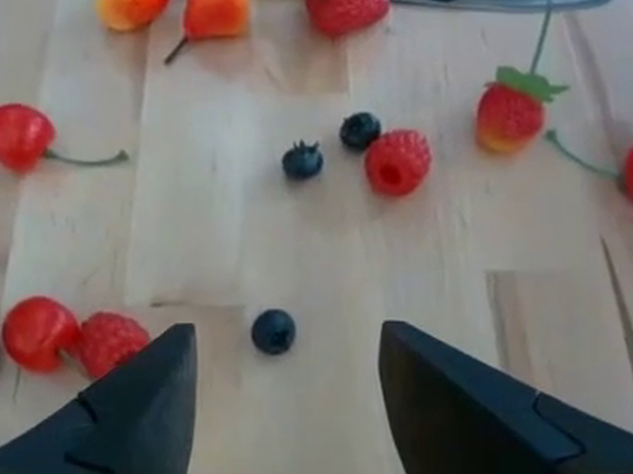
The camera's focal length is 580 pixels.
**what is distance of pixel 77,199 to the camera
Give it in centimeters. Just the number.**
21.9

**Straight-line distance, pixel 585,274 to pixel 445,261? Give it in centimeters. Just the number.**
4.9

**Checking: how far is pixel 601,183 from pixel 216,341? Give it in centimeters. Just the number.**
15.7

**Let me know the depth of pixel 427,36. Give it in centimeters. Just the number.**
26.1

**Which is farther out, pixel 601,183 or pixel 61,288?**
pixel 601,183

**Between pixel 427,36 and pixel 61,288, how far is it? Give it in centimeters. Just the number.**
18.5

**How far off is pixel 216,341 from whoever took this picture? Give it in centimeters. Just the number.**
19.9

